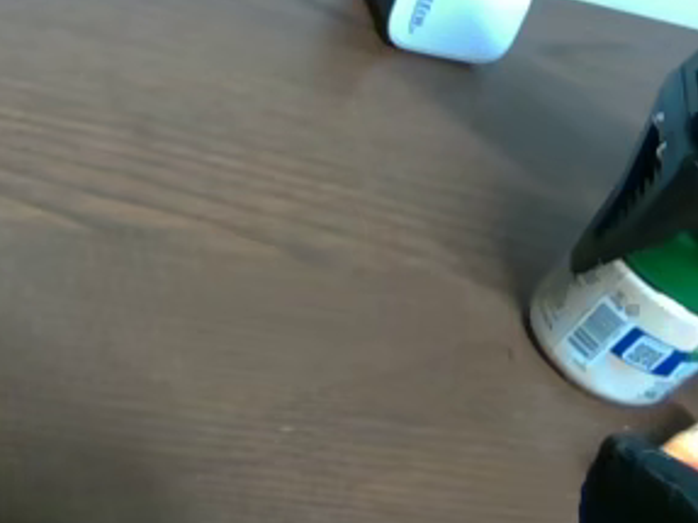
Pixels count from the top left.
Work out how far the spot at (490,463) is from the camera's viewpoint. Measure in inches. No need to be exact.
12 in
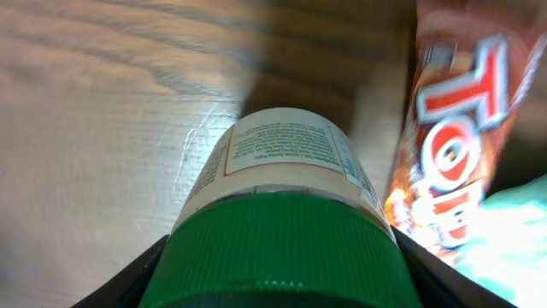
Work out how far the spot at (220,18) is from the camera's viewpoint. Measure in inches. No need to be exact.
5 in
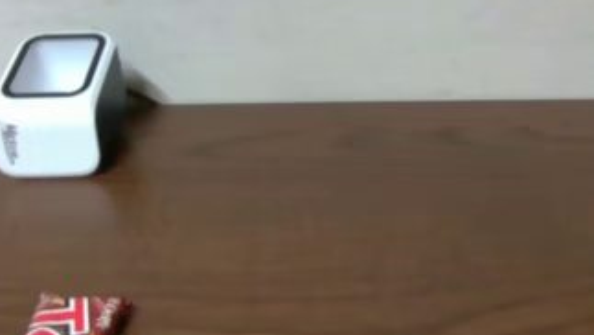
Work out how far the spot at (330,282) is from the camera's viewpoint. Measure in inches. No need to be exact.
14 in
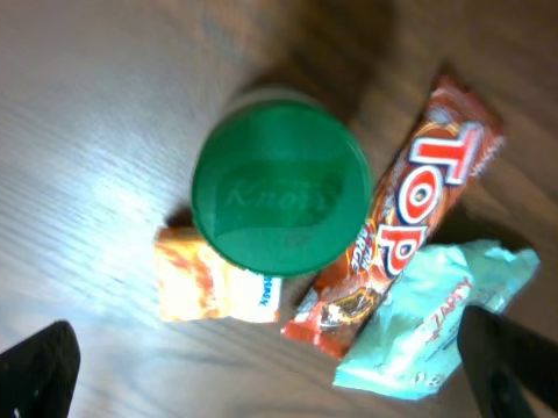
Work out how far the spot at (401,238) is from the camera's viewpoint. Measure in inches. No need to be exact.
8 in
